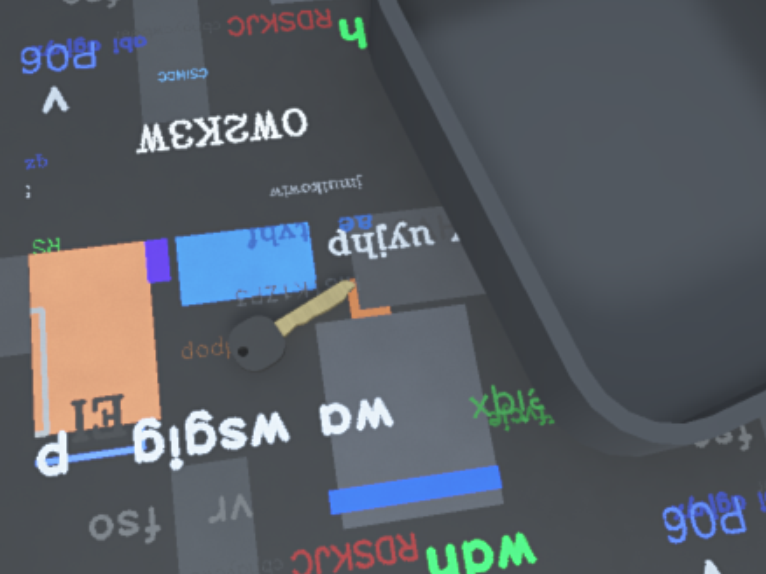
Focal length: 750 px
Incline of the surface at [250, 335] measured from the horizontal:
0 deg
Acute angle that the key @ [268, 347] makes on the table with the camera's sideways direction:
34 deg
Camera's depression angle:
71 deg
